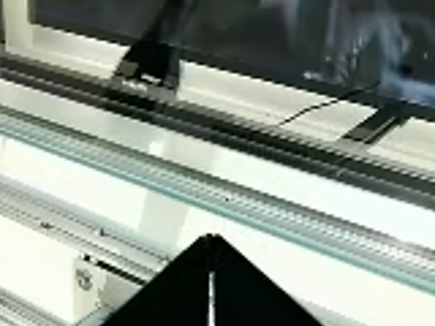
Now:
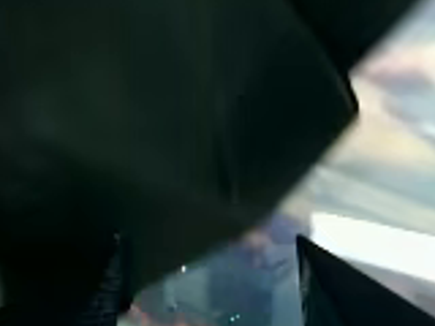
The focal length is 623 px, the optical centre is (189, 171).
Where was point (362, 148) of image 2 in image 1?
out of view
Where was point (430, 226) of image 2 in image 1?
out of view
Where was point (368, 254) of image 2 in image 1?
out of view
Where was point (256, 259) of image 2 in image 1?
out of view
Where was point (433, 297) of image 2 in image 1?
out of view
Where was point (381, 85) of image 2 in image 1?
out of view
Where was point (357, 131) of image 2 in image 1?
out of view
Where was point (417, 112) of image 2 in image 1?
out of view
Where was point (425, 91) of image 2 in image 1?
out of view
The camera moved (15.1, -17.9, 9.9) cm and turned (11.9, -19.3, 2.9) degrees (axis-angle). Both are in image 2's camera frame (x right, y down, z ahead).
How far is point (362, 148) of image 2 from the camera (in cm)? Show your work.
Same point in image 1: out of view, so can't triangulate
Estimated depth ≈ 19.4 cm
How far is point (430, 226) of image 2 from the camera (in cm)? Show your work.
Same point in image 1: out of view, so can't triangulate
Estimated depth ≈ 18.1 cm
